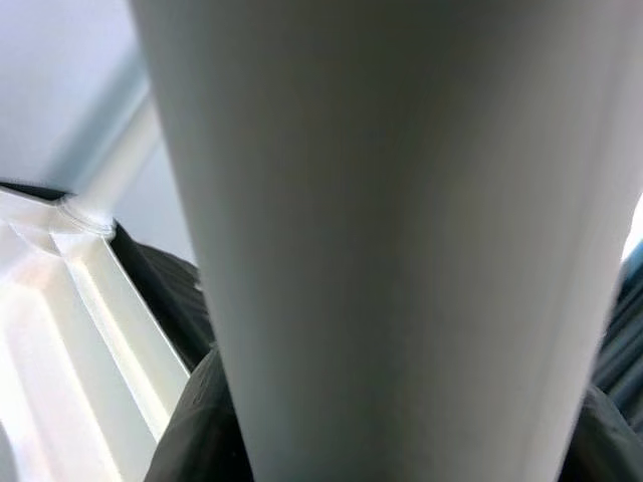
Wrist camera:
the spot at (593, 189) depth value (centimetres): 7.2
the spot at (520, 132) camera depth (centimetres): 5.0
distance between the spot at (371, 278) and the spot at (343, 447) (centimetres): 3.0
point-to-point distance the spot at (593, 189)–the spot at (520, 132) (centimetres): 3.2
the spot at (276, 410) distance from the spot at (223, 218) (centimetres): 3.3
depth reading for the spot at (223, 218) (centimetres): 6.0
